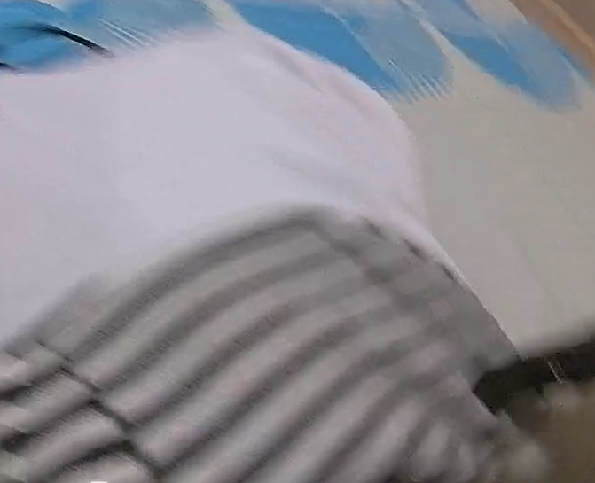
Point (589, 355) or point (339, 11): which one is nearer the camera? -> point (589, 355)
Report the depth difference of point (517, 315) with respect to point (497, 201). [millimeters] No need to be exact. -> -92
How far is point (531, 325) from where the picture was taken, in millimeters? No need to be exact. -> 446
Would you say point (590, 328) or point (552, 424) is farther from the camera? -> point (590, 328)
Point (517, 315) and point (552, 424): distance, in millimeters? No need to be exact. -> 84
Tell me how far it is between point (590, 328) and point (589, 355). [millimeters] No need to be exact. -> 268
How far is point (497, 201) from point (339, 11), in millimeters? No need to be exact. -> 265
